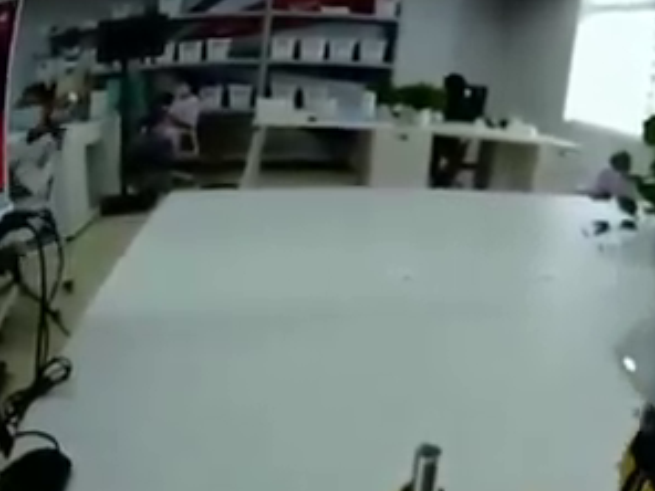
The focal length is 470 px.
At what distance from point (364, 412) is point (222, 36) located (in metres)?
5.662

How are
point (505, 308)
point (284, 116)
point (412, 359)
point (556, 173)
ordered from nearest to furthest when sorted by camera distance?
point (412, 359)
point (505, 308)
point (284, 116)
point (556, 173)

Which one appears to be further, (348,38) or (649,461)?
(348,38)

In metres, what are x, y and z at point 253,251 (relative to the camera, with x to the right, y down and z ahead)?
(-0.134, 0.008, 0.838)

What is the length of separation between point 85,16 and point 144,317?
19.557ft

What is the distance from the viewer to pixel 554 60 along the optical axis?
4443 millimetres

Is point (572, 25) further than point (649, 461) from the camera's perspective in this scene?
Yes

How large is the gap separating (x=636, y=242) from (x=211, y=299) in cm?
96.1

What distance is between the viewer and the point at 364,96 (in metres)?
3.540

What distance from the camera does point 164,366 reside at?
1.655 feet

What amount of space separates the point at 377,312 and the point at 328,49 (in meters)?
5.407

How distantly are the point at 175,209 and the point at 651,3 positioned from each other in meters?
3.982

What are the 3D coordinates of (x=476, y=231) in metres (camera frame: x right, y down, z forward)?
(0.320, -0.034, 0.973)

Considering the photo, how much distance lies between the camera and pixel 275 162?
5209 mm

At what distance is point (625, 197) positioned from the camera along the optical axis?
0.914 m

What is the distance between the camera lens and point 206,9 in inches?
202.08

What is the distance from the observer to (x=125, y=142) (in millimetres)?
3932

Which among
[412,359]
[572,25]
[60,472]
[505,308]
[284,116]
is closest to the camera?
[60,472]

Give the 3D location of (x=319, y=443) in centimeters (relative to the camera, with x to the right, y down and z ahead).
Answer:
(-1.2, 17.5, 39.3)

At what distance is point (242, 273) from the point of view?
0.745 metres

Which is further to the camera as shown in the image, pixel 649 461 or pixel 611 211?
pixel 611 211

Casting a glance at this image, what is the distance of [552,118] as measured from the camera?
4488 mm

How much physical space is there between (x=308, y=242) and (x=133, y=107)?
3692mm
